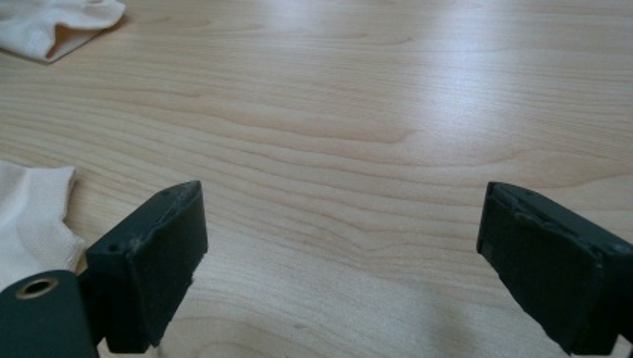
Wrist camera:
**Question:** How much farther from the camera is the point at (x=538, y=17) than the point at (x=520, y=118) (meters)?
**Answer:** 0.067

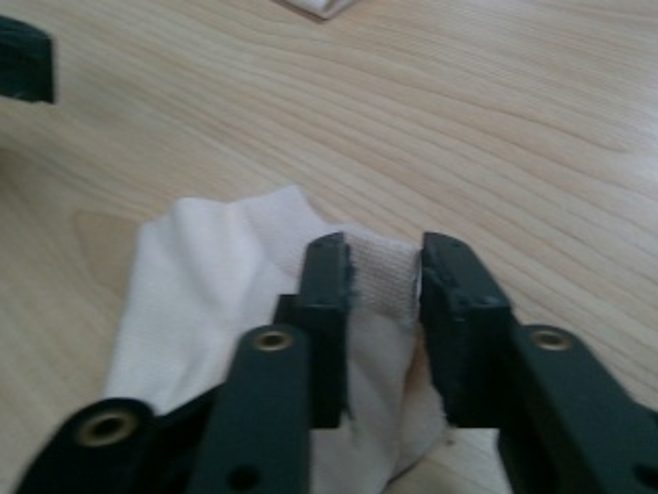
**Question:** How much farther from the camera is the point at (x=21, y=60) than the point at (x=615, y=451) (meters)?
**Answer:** 0.102

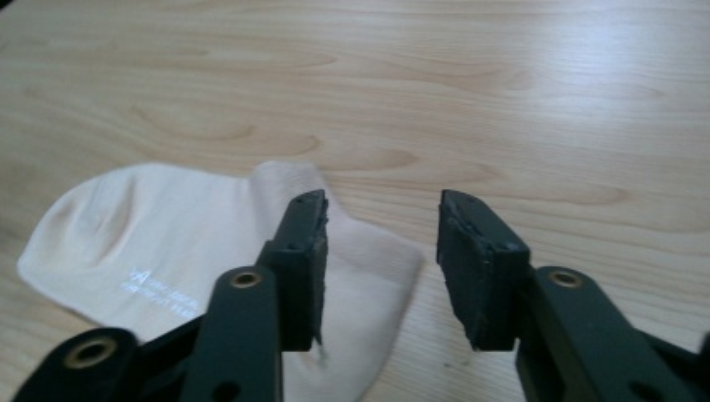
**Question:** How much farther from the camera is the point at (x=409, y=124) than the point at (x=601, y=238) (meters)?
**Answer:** 0.048

